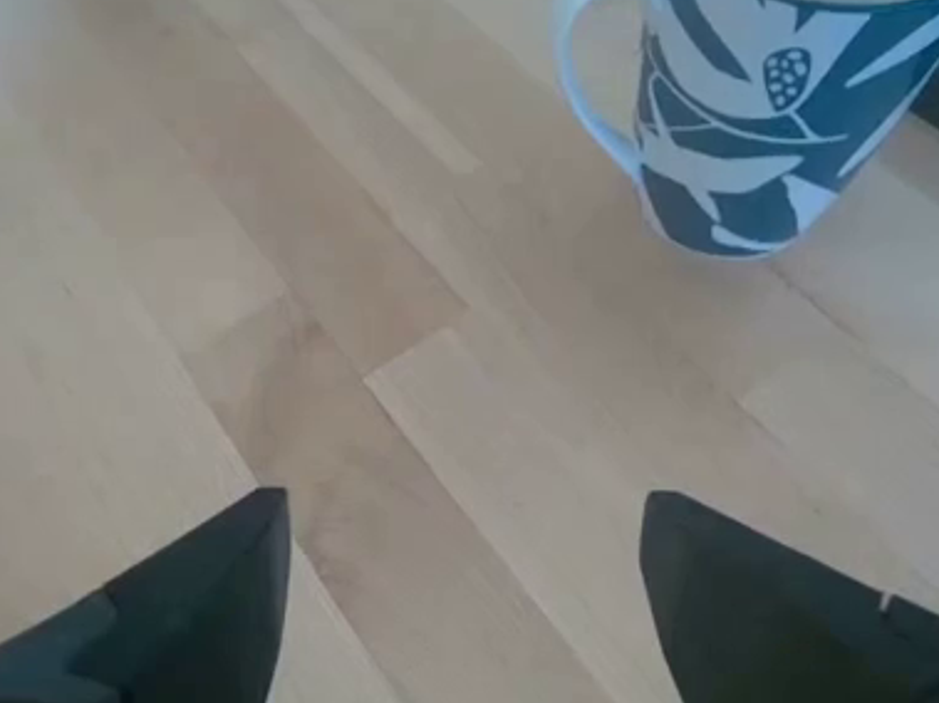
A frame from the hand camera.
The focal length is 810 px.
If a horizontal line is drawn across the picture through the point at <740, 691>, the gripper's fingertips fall above it.
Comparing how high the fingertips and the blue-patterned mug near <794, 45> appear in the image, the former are lower.
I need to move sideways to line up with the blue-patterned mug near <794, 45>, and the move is 9.0 cm to the right.
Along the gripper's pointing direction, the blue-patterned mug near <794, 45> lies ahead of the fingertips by 12.5 cm.
